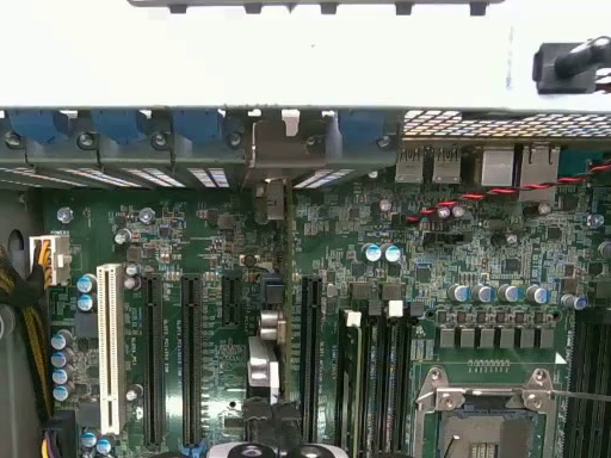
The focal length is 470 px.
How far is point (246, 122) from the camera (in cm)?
12.9
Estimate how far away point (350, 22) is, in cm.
8.6
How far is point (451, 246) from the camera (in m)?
0.24
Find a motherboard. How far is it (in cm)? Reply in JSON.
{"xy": [403, 310], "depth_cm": 23.0}
